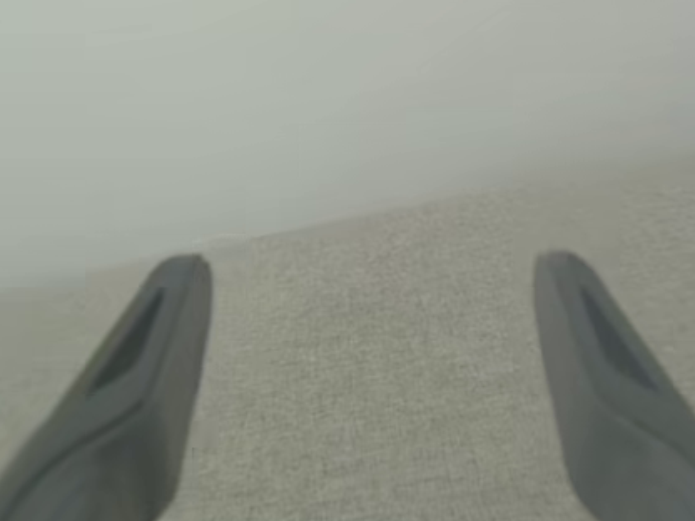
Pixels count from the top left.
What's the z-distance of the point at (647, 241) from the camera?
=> About 0.329m.
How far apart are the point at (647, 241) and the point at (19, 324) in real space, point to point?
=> About 0.280m.
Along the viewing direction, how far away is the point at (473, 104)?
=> About 0.575m.
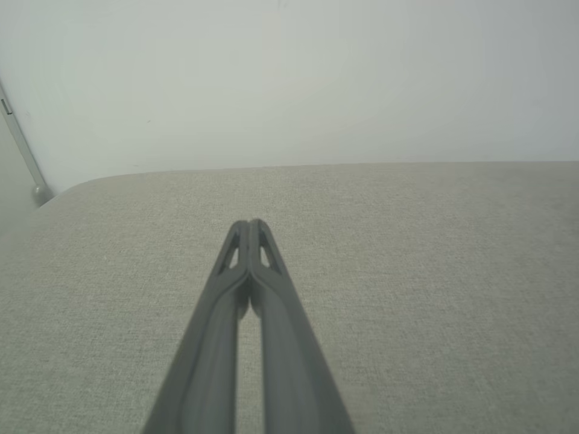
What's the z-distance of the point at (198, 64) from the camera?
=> About 0.604m.
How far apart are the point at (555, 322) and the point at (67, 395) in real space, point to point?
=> About 0.370m.
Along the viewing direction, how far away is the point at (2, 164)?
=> About 0.630m.
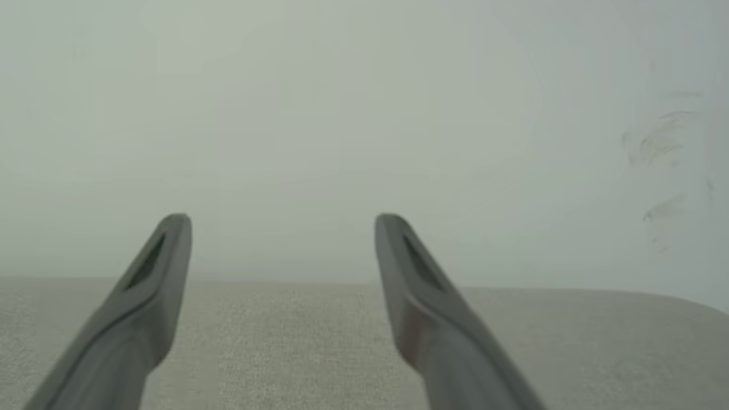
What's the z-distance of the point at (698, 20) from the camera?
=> About 0.577m.
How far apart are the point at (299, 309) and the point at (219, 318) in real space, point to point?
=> About 0.077m.
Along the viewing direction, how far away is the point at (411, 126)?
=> About 0.615m.
